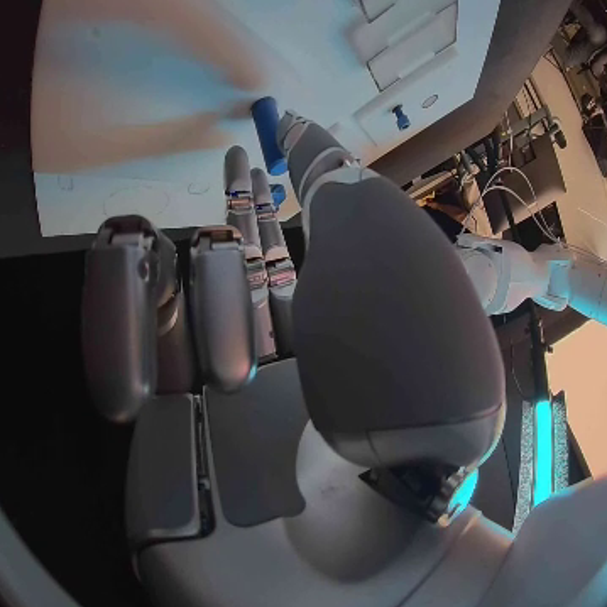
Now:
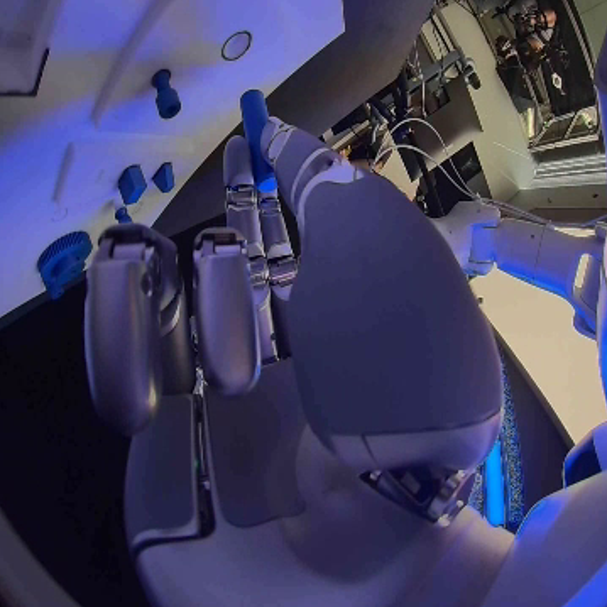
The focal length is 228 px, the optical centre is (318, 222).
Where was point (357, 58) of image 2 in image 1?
[472, 114]
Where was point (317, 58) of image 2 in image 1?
[452, 112]
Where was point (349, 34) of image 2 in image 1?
[473, 99]
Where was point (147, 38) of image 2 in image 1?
[406, 84]
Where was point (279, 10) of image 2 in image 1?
[450, 84]
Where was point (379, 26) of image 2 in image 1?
[491, 94]
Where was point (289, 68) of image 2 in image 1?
[437, 116]
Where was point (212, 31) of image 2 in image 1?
[425, 89]
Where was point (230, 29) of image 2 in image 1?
[430, 90]
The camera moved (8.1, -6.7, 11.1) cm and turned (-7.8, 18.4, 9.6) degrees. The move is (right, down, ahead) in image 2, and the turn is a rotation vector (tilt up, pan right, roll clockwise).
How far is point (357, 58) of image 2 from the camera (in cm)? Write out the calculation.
Same point in image 1: (472, 114)
Lens distortion: too large to triangulate
Estimated depth: about 29.2 cm
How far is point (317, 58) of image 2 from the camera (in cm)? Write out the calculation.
Same point in image 1: (452, 112)
Lens distortion: too large to triangulate
Estimated depth: about 22.4 cm
